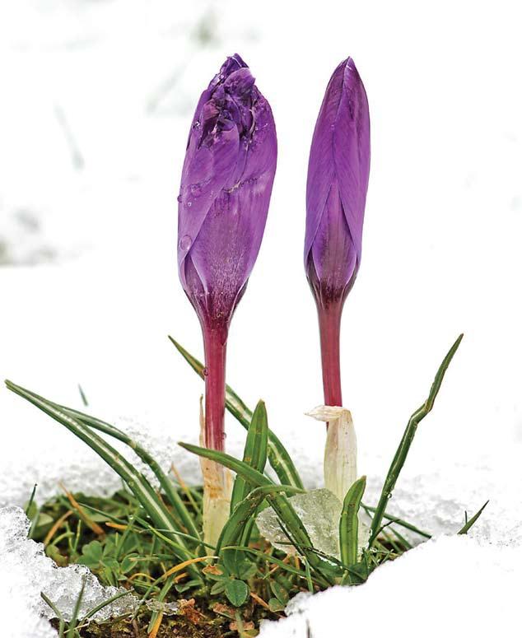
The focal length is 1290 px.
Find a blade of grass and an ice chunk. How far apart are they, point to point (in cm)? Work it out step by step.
Blade of grass: pixel (407, 443), depth ≈ 26.2 cm
Ice chunk: pixel (314, 523), depth ≈ 26.5 cm
Offset in the image plane ≈ 2.5 cm
Depth offset = 26.5 - 26.2 = 0.3 cm
Distance = sqrt(offset in the image plane^2 + depth offset^2) = sqrt(2.5^2 + 0.3^2) = 2.5 cm
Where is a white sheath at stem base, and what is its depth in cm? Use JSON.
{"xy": [214, 491], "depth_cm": 27.0}
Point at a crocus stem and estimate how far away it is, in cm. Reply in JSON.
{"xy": [215, 387], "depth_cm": 26.7}
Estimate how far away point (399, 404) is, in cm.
34.1
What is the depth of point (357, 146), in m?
0.256
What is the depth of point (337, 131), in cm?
25.3
